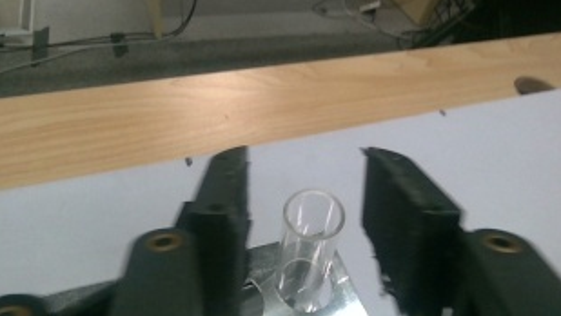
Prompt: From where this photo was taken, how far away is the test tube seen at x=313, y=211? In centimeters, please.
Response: 10 centimeters

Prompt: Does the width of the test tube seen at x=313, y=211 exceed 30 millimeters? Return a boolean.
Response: false

